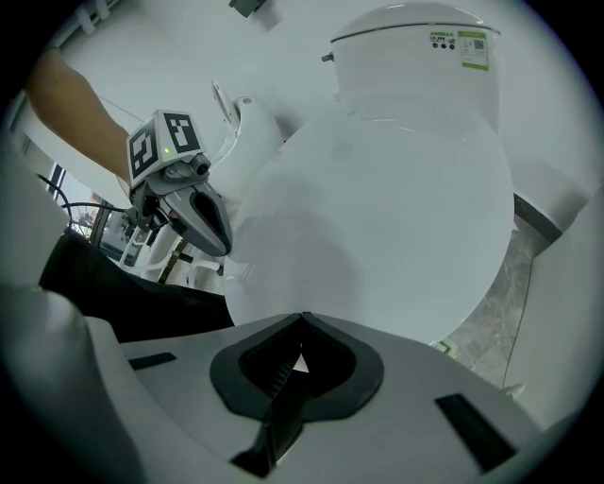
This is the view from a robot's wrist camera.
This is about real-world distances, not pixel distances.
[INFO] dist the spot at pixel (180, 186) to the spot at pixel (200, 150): 0.054 m
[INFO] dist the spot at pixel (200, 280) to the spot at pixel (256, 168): 0.892 m
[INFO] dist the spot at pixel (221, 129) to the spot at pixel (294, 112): 0.816 m
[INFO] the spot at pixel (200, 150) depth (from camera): 0.142 m
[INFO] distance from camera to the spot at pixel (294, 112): 0.804 m
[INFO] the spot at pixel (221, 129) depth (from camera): 1.065 m
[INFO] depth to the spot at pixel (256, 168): 0.837 m
